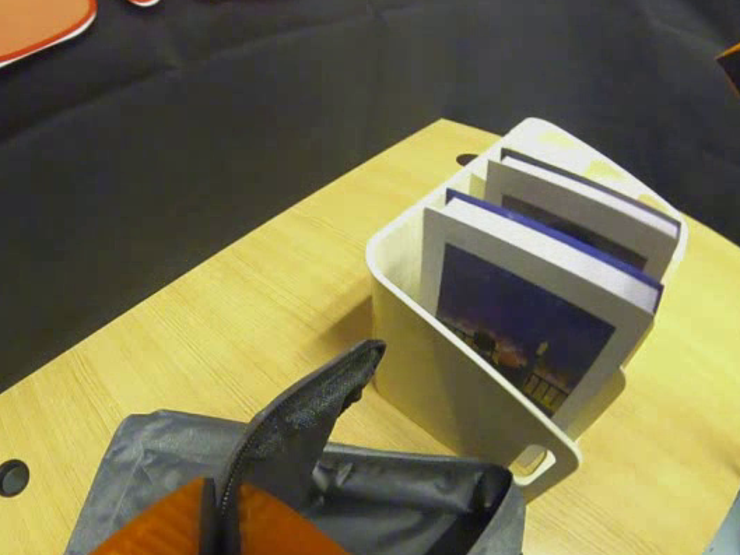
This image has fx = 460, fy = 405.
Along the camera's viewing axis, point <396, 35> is 607 millimetres out.
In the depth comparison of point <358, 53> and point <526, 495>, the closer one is point <526, 495>.
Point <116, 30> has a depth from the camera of 297 millimetres.
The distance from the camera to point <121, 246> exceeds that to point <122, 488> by 135 millimetres.
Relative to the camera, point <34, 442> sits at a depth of 382 millimetres.
